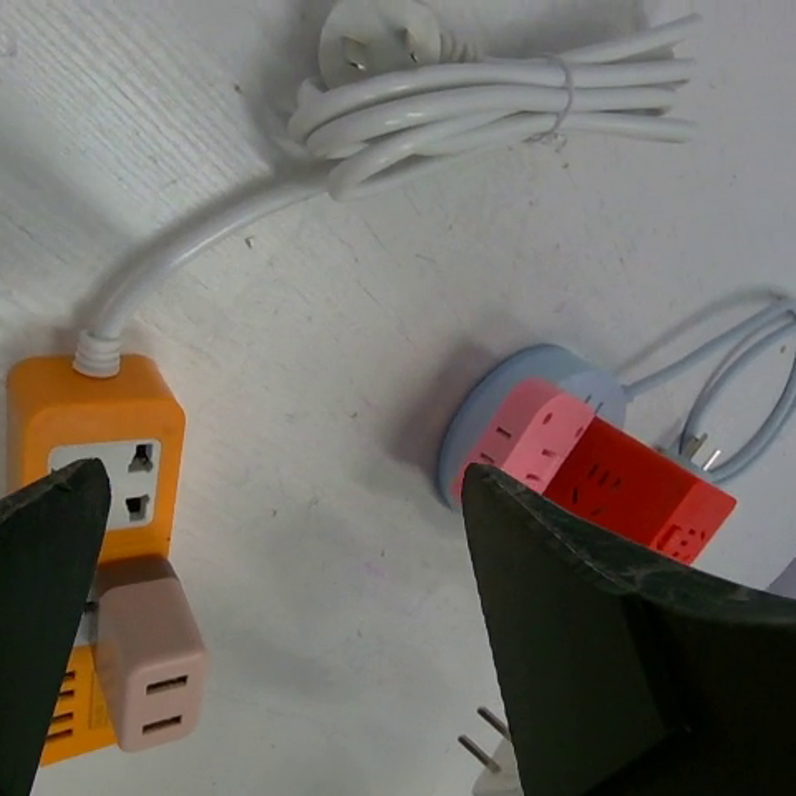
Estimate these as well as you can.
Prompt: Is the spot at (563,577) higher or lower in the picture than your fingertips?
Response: lower

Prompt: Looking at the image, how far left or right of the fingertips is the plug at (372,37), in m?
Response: right by 0.023 m

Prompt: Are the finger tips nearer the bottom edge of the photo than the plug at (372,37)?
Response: yes

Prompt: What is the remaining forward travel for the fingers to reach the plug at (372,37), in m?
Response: 0.117 m

